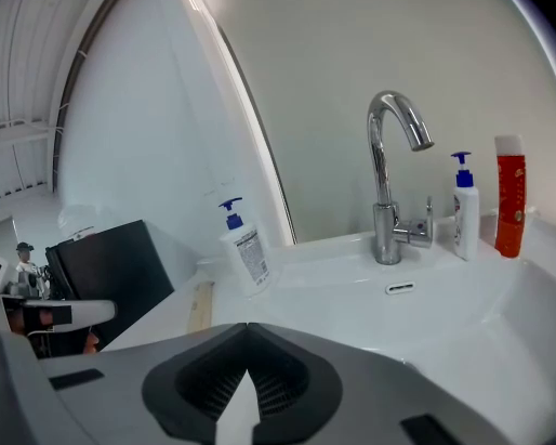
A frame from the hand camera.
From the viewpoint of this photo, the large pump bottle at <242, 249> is 30.2 centimetres away.
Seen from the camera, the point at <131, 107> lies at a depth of 42.7 centimetres.
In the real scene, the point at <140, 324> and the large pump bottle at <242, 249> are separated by 29.5 centimetres, point to point.
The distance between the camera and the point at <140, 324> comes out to 24.2 centimetres.
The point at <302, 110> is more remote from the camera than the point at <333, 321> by 25.8 centimetres.
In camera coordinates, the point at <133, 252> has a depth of 47.7 centimetres.
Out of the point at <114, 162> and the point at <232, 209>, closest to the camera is the point at <232, 209>.
